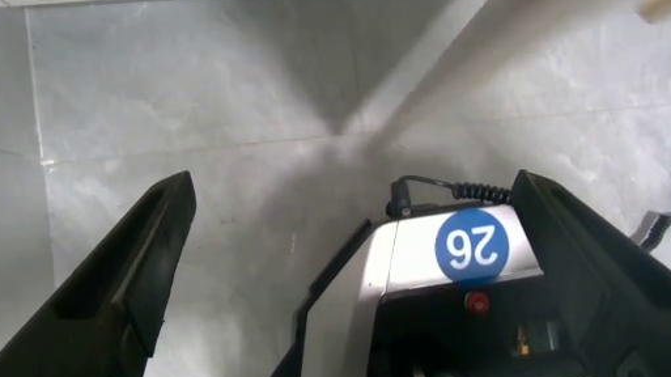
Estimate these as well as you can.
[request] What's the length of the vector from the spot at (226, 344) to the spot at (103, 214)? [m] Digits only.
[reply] 0.307
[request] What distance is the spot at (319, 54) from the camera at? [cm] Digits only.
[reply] 74.6
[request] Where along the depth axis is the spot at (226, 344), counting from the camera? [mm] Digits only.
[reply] 732
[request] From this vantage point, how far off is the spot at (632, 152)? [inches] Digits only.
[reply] 33.9
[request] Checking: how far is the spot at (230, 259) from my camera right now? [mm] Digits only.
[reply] 731
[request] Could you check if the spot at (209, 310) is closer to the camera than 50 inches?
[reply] yes
